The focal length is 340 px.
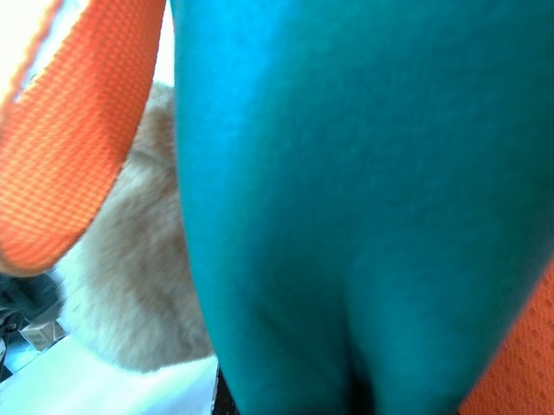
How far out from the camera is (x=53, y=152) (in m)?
0.071

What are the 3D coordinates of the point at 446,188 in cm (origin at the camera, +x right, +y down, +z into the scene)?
(2.8, -0.3, 5.5)

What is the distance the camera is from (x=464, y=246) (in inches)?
2.23

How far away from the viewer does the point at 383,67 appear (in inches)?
2.01

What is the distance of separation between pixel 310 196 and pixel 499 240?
0.033 m

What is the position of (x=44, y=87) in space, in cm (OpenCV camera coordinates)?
(-4.6, -2.4, 6.9)

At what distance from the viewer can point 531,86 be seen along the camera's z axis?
0.164 feet

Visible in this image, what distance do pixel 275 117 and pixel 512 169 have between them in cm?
3.8

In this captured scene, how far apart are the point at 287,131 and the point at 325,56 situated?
0.012 m

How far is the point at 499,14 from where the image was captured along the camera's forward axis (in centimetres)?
4.9

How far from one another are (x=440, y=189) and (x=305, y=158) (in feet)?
0.074

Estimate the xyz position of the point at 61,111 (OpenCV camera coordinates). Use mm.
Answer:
(-44, -20, 70)

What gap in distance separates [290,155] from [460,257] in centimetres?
3.4

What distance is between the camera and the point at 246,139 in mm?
54

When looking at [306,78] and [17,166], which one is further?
[17,166]

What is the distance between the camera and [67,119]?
71 mm

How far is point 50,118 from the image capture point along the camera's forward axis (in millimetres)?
69

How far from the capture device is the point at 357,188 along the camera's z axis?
54 mm
